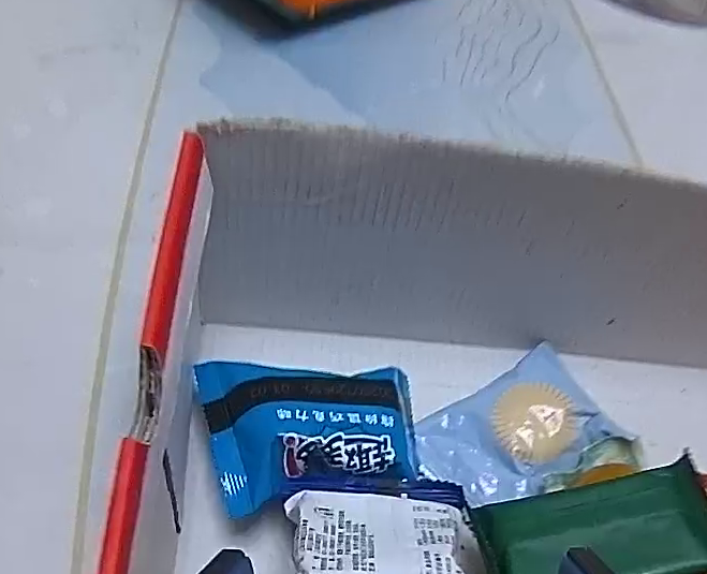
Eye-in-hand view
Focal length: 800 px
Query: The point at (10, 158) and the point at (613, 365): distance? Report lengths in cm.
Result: 32.5
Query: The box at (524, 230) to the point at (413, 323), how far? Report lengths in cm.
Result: 6.8
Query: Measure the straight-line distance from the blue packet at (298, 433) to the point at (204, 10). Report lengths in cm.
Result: 34.1
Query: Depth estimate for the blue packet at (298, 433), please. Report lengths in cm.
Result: 27.5
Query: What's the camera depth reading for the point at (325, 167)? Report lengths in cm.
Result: 28.3
